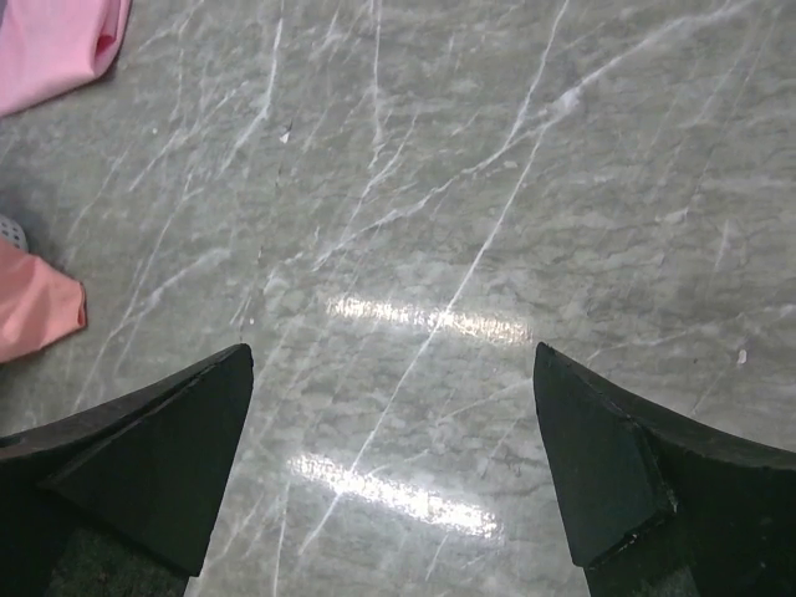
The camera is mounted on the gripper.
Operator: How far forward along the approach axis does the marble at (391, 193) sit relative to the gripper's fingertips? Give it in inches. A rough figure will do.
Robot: 8
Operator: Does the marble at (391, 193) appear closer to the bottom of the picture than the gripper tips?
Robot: no
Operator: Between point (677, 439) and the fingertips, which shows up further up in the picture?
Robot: the fingertips
